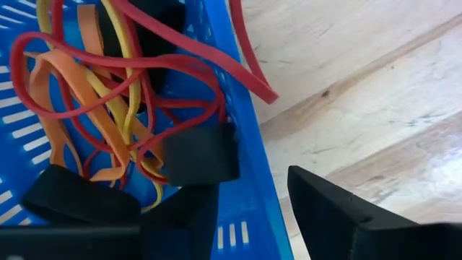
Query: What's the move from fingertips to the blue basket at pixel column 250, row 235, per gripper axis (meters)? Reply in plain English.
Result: The end effector reaches the blue basket with its fingertips after moving 0.000 metres to the left, 0.042 metres down and 0.004 metres forward.
